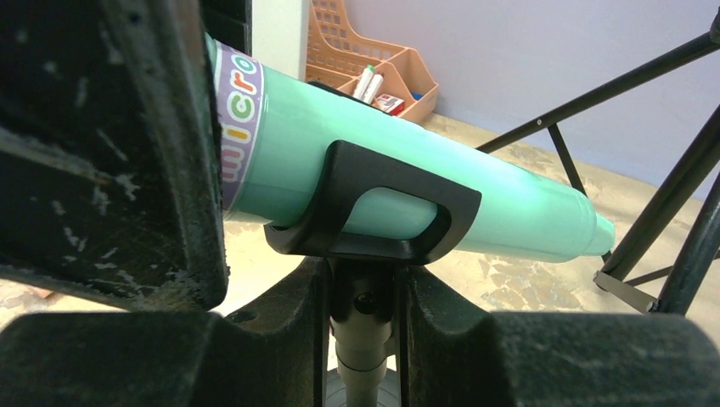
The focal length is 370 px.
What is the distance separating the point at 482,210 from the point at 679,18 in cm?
51.4

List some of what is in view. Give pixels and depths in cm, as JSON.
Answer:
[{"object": "clip", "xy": [374, 222], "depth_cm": 8.7}]

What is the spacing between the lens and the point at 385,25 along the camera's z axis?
2.033ft

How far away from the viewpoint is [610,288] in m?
0.296

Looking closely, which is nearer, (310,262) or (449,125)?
(310,262)

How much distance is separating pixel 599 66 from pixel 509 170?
1.626 ft

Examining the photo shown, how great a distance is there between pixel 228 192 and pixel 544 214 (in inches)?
3.86

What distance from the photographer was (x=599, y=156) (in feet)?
1.769

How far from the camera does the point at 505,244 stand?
0.116 meters

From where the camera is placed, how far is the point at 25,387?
1.20 inches

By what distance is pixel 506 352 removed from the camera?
3.6 cm

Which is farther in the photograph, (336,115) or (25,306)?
(25,306)

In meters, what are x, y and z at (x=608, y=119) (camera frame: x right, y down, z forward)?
(0.338, -0.126, 0.511)

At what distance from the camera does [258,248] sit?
0.375 m

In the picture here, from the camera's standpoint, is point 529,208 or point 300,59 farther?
point 300,59

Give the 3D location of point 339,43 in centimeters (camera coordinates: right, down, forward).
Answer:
(-4.9, -29.4, 65.0)

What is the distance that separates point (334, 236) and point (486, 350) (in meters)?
0.046

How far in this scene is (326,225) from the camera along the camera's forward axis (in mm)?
78
